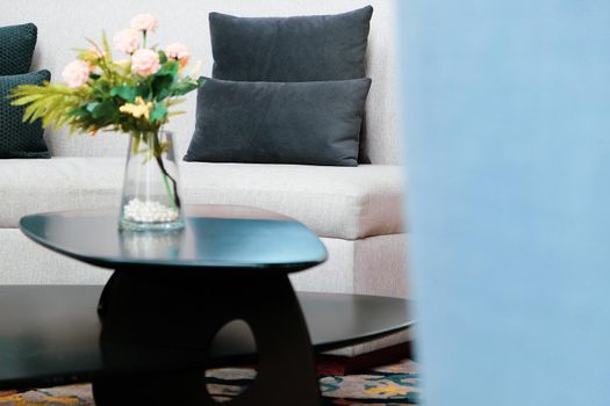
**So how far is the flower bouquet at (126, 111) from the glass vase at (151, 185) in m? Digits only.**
0.16

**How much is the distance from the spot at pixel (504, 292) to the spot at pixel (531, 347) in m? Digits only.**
0.06

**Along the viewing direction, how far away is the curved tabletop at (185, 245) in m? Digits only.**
2.90

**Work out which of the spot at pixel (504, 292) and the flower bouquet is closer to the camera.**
spot at pixel (504, 292)

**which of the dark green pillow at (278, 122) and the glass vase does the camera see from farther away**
dark green pillow

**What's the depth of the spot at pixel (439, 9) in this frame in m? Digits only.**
1.48

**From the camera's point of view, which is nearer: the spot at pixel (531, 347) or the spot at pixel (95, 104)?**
spot at pixel (531, 347)

